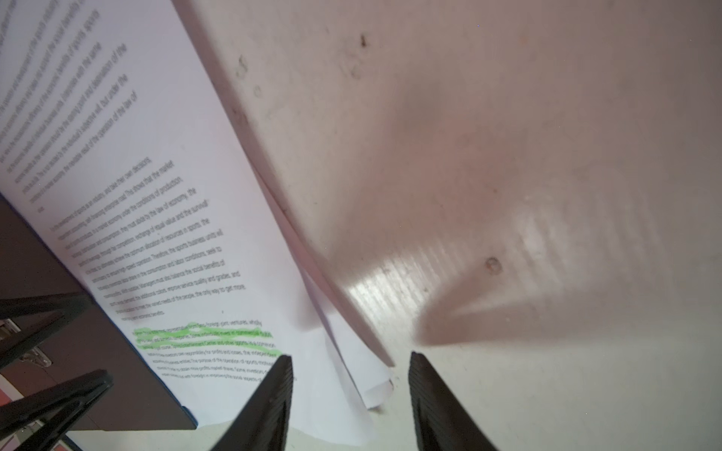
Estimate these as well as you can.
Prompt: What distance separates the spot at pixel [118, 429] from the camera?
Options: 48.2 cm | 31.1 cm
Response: 31.1 cm

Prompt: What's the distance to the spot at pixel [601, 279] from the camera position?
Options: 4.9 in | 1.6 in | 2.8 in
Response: 2.8 in

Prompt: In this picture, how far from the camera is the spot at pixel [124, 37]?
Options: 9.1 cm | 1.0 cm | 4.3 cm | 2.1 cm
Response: 9.1 cm

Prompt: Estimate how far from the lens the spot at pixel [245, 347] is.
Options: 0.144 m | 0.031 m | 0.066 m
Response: 0.144 m

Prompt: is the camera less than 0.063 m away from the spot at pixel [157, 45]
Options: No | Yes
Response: No

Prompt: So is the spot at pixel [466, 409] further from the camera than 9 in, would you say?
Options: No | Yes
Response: No

